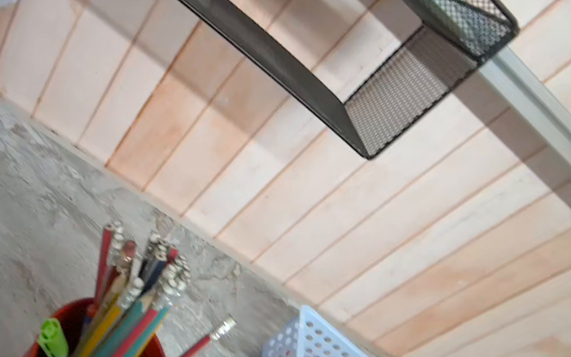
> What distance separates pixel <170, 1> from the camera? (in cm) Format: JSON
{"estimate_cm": 41.0}
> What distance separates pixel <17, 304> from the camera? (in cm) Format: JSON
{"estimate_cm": 29.1}
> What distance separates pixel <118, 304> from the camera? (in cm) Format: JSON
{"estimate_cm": 18.6}
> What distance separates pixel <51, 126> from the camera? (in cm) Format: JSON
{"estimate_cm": 44.8}
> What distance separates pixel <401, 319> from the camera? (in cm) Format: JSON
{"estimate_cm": 73.1}
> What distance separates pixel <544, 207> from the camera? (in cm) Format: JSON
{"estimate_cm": 62.5}
